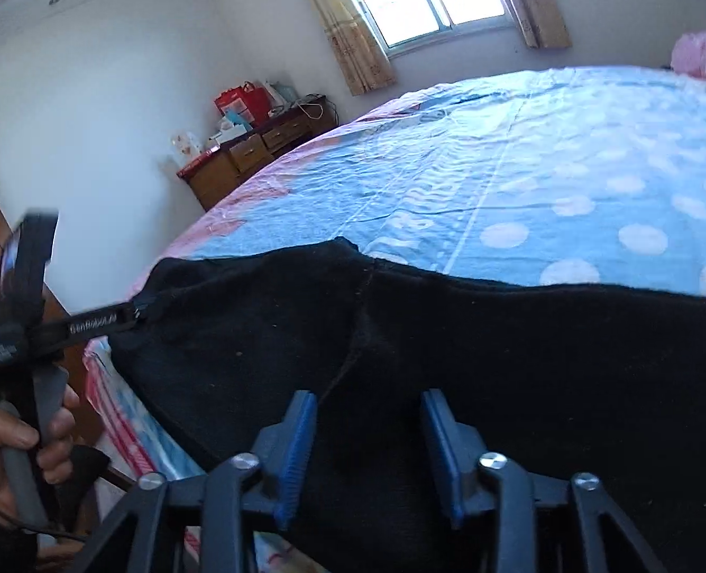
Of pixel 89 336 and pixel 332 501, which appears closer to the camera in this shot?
pixel 332 501

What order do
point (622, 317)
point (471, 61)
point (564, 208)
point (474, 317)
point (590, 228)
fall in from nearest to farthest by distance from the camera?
point (622, 317) < point (474, 317) < point (590, 228) < point (564, 208) < point (471, 61)

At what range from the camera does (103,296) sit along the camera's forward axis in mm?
1593

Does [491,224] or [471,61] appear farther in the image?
[471,61]

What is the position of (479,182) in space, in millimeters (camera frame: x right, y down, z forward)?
(107, -91, 255)

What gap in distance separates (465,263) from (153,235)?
2.21m

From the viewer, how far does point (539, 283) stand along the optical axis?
139 mm

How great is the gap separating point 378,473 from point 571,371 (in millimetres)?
73

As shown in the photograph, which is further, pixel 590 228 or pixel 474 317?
pixel 590 228

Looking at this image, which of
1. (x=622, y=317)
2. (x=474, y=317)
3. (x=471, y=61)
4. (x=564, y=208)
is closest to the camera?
(x=622, y=317)

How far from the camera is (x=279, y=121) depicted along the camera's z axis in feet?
6.65

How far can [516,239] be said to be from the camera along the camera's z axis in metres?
0.17

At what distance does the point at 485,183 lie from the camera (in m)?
0.25

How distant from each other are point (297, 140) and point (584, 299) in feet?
8.12

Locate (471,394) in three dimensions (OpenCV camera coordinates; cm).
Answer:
(4.0, 3.6, 10.1)

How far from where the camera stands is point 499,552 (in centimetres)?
4.0

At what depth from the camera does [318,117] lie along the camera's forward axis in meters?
2.28

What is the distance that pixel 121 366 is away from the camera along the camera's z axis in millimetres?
217

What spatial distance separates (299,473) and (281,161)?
700 millimetres

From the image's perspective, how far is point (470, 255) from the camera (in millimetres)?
180

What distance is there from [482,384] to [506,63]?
2.31 meters

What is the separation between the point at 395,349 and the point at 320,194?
1.066 ft

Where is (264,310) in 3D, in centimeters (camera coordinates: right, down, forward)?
(-5.5, 1.4, 19.8)
